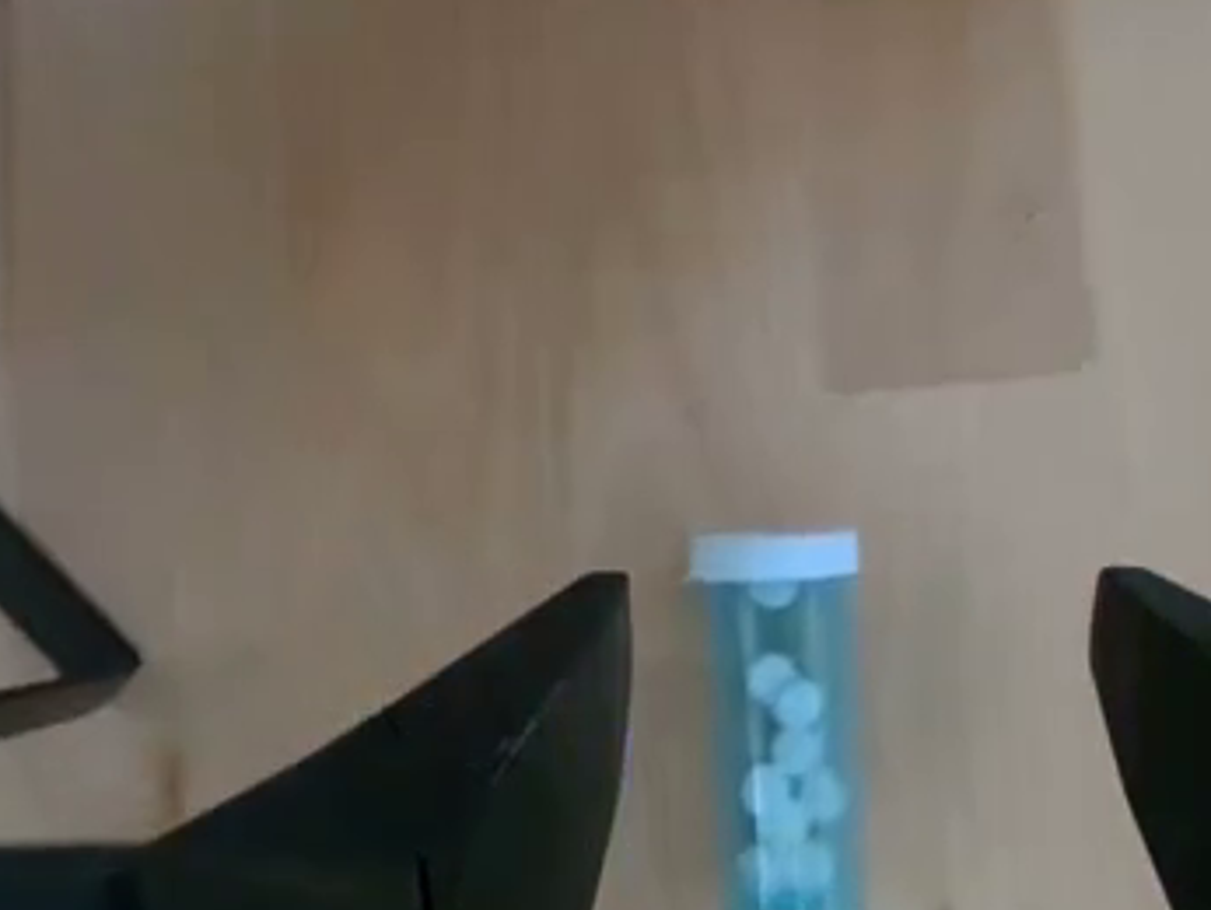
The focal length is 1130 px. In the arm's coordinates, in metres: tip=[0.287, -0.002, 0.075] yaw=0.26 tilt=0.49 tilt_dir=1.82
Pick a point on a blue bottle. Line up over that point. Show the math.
Blue bottle: at (782, 575)
Where the gripper would land: (814, 596)
Gap right in the image ≈ -0.005 m
Gap up in the image ≈ 0.002 m
Image right, in the arm's axes = (cos(yaw), sin(yaw)) = (cos(0.26), sin(0.26)) = (0.966, 0.257)
Image up, in the arm's axes = (-sin(yaw), cos(yaw)) = (-0.257, 0.966)
Move = gap right · image right + gap up · image up = -0.005 · (0.966, 0.257) + 0.002 · (-0.257, 0.966) = (-0.005, 0.001) m
Target = tip + move = (0.287, -0.002) + (-0.005, 0.001) = (0.282, -0.001) m
Length of the move = √((-0.005)² + 0.001²) = 0.005 m
Already lined up (within 0.02 m)? 0.005 < 0.02, so yes
